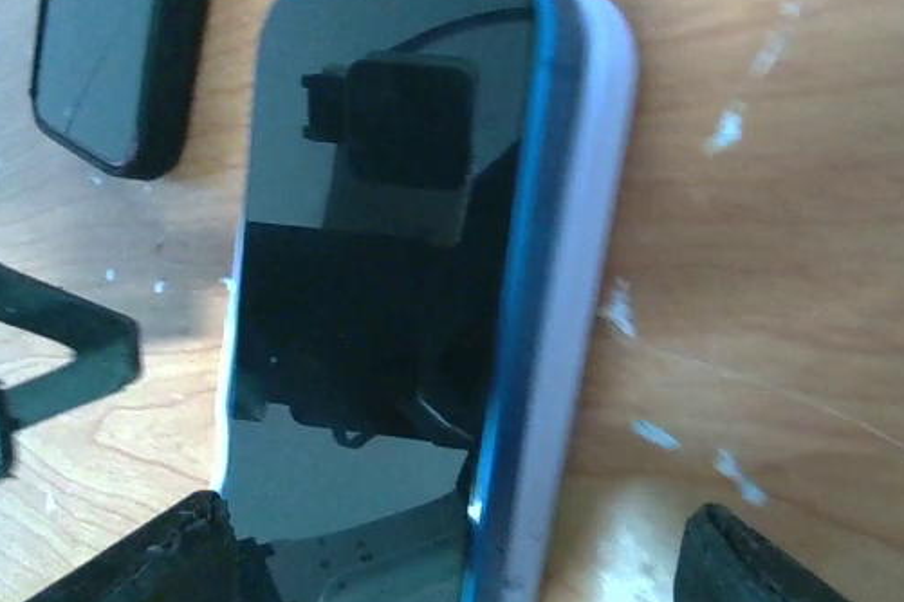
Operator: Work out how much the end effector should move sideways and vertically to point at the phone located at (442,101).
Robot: 0.003 m left, 0.050 m up
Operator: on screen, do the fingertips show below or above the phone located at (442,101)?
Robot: below
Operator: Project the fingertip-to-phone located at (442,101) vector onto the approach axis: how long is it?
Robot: 0.029 m
